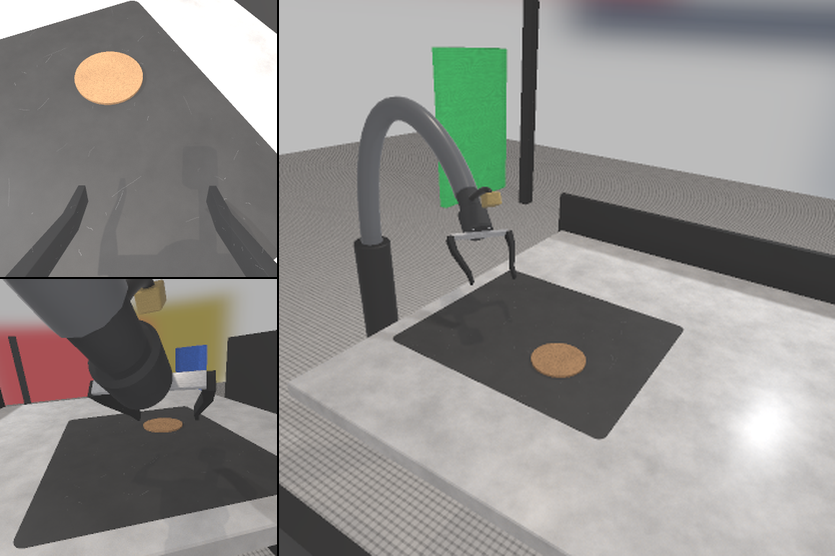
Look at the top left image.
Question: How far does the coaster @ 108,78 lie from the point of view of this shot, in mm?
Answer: It's 289 millimeters away.

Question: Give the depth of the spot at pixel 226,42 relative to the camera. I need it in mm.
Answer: Close to 332 millimeters.

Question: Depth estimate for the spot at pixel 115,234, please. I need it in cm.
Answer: Depth: 20.3 centimeters.

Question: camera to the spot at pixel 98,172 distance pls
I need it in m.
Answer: The camera is 0.232 meters from the spot at pixel 98,172.

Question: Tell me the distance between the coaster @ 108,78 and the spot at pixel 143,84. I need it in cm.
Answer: Roughly 5.2 centimeters in a straight line.

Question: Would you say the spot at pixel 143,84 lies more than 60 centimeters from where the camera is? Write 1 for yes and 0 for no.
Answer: 0

